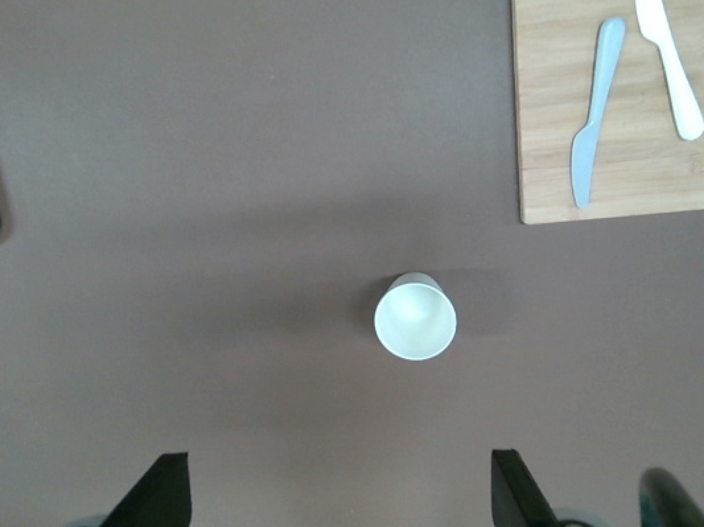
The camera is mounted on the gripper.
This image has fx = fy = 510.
> how much further does the gripper need to advance to be level with the cup @ (414, 316)
1) 37.3 cm
2) 15.0 cm
3) 23.7 cm
1
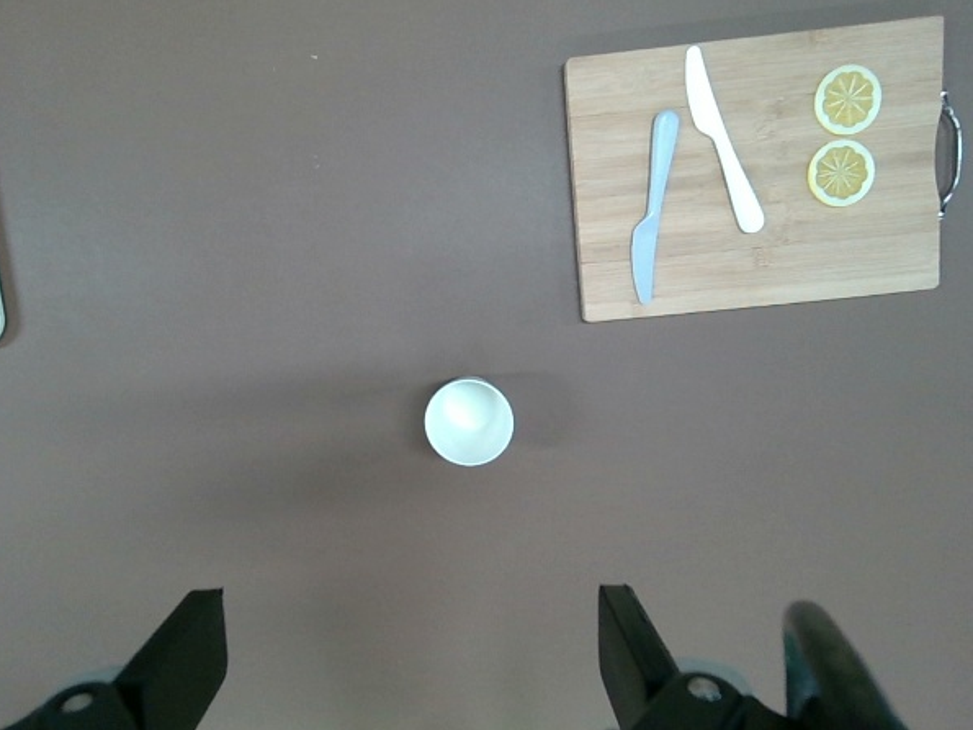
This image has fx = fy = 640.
> how much further does the gripper need to advance to be level with the cup @ (470, 421)
1) 102.8 cm
2) 67.0 cm
3) 43.6 cm
4) 28.4 cm
3
